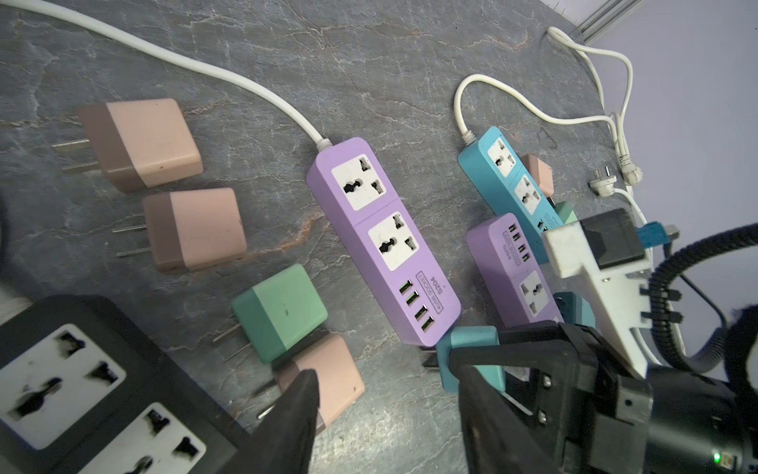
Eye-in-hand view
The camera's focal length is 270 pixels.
Q1. Before approaching the plug at (140, 140), how far must I move horizontally and vertically to be lined up?
A. right by 5.3 inches, then up by 2.5 inches
B. right by 5.3 inches, then down by 2.5 inches
C. left by 5.3 inches, then up by 2.5 inches
D. left by 5.3 inches, then down by 2.5 inches
A1. C.

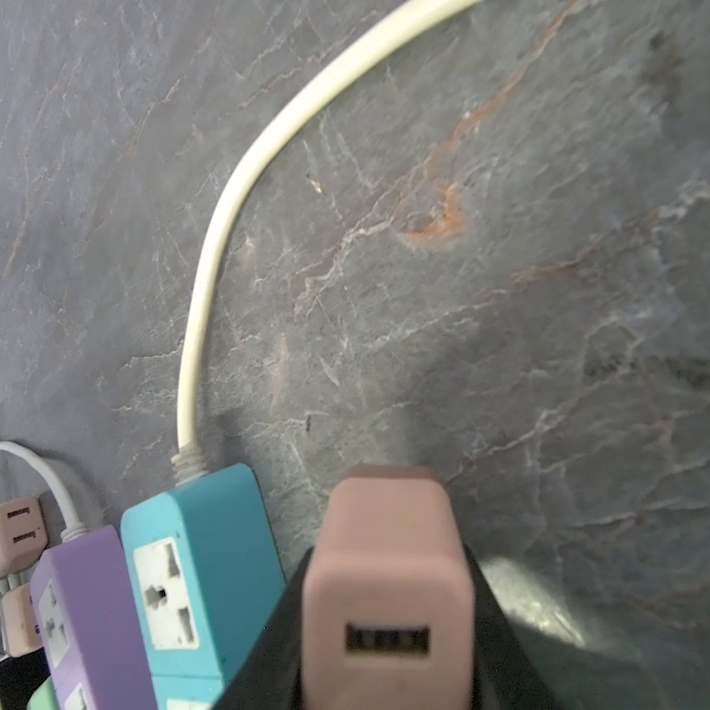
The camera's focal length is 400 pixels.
Q2. Before approaching the purple power strip at (80, 580), how far must I move horizontally and vertically to be lined up?
A. right by 6.1 inches, then down by 4.3 inches
B. right by 6.1 inches, then up by 4.3 inches
C. left by 6.1 inches, then up by 4.3 inches
D. left by 6.1 inches, then down by 4.3 inches
A2. D.

